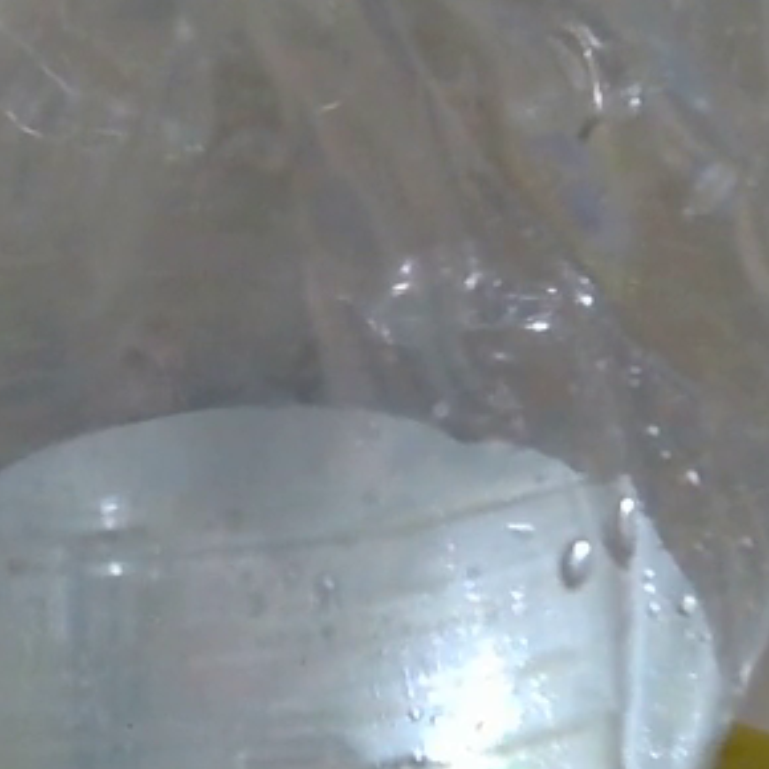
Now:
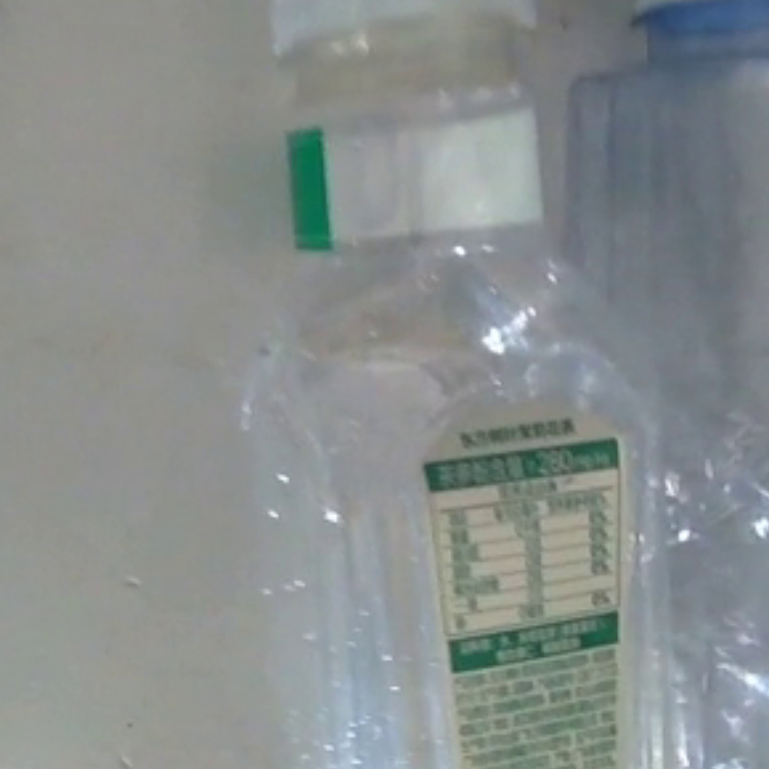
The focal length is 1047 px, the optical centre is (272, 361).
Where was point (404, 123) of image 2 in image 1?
out of view
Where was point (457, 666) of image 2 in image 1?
out of view
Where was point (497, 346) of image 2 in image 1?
out of view
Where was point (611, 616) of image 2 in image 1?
out of view
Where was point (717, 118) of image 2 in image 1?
out of view
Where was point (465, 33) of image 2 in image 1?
out of view
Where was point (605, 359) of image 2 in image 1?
out of view
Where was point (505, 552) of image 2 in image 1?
out of view
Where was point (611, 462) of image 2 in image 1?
out of view
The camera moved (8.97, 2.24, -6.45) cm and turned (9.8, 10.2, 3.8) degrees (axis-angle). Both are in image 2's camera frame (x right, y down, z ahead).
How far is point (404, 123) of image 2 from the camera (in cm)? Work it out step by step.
Same point in image 1: out of view, so can't triangulate
Estimated depth ≈ 15.5 cm
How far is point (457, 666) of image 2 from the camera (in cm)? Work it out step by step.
Same point in image 1: out of view, so can't triangulate
Estimated depth ≈ 14.8 cm
